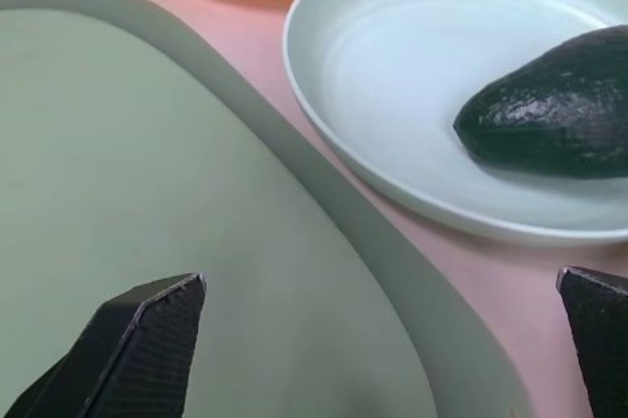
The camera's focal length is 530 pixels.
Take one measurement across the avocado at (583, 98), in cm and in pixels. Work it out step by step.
True size ≈ 5.6 cm
Edges: (583, 34), (583, 177)
Apparent size = 177 − 34 = 143 px
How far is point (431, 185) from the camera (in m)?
0.20
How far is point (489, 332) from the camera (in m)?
0.16
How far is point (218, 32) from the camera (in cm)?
24.6
